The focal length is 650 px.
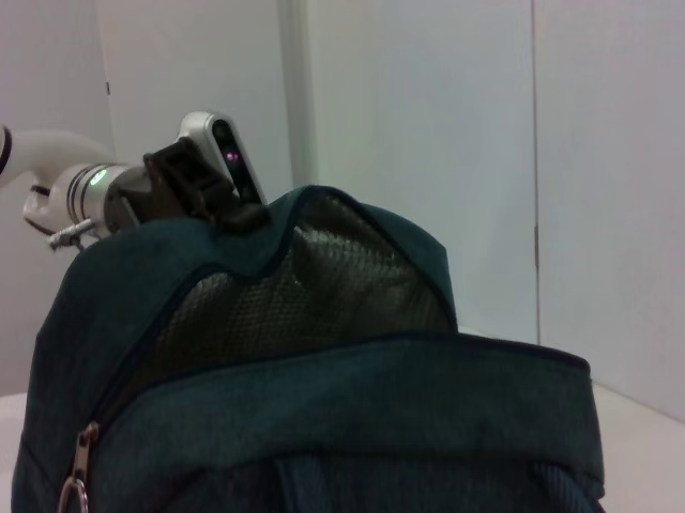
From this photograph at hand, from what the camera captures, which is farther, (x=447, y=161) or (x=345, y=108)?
(x=345, y=108)

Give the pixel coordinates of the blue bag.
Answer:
[322, 429]

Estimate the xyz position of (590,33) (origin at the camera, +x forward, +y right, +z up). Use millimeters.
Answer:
(562, 206, 194)

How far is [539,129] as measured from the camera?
63.6 centimetres

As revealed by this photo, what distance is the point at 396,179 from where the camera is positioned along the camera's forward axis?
914mm

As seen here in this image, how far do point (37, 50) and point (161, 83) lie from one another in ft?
0.753

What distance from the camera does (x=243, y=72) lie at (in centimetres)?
125.4

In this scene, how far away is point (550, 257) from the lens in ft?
2.151

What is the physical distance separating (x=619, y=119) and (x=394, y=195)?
413mm

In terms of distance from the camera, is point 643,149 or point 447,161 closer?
point 643,149

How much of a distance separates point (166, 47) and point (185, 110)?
11.9 centimetres

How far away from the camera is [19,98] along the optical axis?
124.2 centimetres

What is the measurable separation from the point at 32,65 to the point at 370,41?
27.60 inches

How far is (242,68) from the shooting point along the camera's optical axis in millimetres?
1252

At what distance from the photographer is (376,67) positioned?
36.08 inches

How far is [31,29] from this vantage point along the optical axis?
3.979 ft

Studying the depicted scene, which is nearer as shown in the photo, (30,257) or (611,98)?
(611,98)

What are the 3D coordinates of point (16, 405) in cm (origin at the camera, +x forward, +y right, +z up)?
(69.1, -35.1, -15.5)
